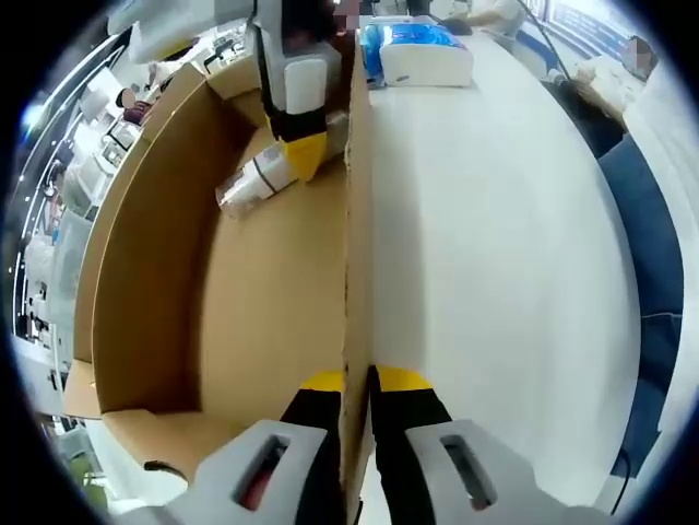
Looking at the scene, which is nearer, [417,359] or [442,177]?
[417,359]

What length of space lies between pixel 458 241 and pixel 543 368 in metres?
0.107

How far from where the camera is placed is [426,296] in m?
0.134

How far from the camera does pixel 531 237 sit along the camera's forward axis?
0.133 metres

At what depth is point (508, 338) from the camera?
0.384ft

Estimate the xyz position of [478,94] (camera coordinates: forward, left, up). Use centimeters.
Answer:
(19.0, -13.8, 20.2)

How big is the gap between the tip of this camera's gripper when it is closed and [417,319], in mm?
41

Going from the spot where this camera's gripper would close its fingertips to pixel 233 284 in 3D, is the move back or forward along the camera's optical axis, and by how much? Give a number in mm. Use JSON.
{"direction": "forward", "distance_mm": 28}

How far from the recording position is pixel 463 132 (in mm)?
171

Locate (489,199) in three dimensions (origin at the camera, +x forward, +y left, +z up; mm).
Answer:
(147, -95, 49)

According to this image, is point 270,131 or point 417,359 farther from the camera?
point 270,131

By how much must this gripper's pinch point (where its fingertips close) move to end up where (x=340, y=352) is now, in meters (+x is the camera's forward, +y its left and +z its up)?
(0.004, 0.010, 0.000)

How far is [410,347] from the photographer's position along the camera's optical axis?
0.127 metres

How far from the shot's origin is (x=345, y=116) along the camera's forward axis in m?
0.141

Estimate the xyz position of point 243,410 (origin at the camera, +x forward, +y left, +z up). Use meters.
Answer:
(0.121, 0.083, -0.100)

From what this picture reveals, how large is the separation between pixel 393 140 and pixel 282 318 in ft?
0.545

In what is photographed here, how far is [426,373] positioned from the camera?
12.0 centimetres

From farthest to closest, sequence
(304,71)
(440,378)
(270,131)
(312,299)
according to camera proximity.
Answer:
(270,131) > (312,299) > (440,378) > (304,71)

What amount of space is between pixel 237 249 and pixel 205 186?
0.076 metres

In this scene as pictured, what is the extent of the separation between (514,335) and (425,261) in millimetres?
76

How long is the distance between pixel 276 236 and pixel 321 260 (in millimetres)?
42

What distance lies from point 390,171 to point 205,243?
0.548 feet

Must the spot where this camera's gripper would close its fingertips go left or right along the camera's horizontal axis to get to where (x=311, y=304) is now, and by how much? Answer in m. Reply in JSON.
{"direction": "left", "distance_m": 0.028}

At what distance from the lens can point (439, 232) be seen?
145 millimetres

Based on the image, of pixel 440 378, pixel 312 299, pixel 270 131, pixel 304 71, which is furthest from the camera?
pixel 270 131

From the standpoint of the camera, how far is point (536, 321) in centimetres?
11.6

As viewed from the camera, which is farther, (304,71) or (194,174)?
(194,174)
